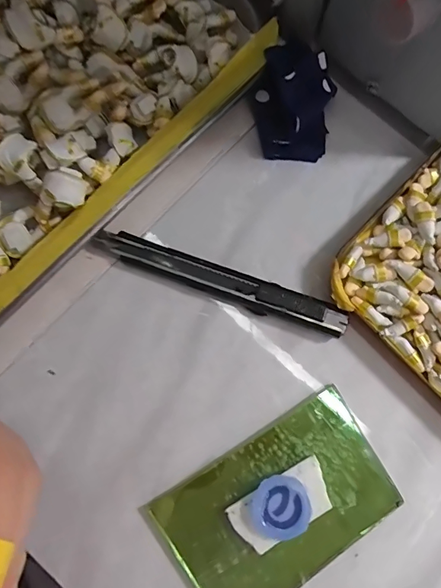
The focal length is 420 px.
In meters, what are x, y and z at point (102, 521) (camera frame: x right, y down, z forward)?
(-0.055, 0.108, 0.200)

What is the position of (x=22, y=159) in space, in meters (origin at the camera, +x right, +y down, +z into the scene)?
(-0.092, -0.062, 0.208)

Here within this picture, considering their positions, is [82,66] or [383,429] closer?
[383,429]

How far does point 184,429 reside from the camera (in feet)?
0.68

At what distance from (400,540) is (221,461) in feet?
0.30

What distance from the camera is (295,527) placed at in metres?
0.18

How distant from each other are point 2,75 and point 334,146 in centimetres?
17.0

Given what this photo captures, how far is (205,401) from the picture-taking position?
211mm

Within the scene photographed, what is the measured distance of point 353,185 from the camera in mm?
232

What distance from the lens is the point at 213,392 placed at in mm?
212

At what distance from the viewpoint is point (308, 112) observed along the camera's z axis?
231 millimetres

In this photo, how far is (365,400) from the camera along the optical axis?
20.6 centimetres

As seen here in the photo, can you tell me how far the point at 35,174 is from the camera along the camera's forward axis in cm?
21.9

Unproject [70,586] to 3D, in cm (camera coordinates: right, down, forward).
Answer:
(-6.9, 13.5, 19.4)

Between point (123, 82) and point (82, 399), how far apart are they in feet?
0.53

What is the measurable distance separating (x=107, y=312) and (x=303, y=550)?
0.15 meters

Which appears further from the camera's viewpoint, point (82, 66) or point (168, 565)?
point (82, 66)

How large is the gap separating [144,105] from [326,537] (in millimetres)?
230

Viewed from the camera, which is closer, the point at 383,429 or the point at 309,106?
the point at 383,429

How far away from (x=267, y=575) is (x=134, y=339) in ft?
0.42

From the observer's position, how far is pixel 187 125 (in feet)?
0.73
